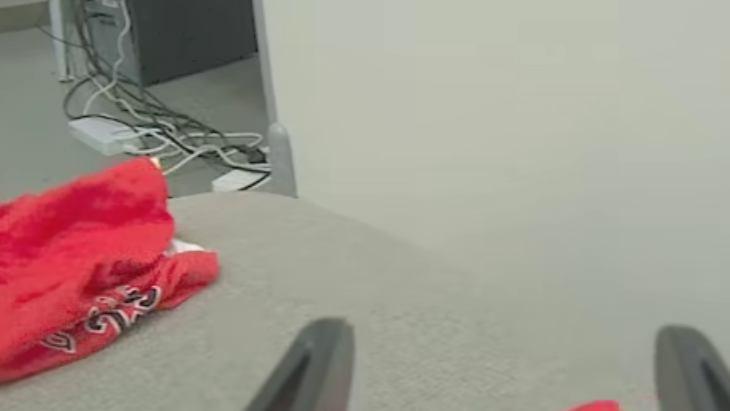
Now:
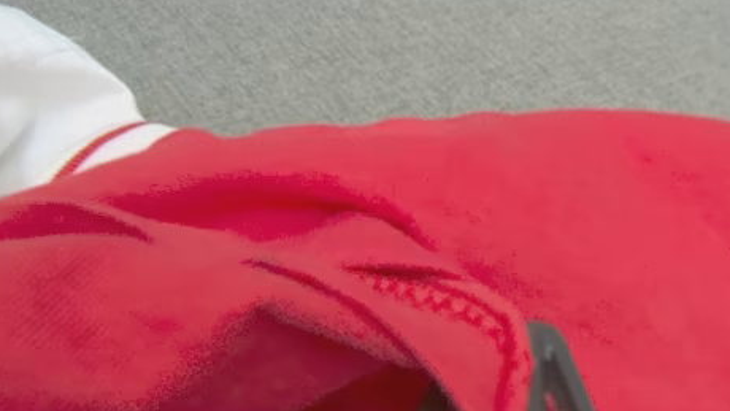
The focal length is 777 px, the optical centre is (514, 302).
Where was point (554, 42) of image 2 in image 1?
out of view
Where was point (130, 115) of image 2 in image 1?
out of view
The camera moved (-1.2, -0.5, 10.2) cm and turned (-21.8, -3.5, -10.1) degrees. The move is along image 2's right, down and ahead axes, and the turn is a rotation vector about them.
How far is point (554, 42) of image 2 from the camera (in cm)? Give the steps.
Same point in image 1: out of view, so can't triangulate
Estimated depth ≈ 23.6 cm
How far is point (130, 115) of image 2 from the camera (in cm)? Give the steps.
Same point in image 1: out of view, so can't triangulate
Estimated depth ≈ 17.9 cm
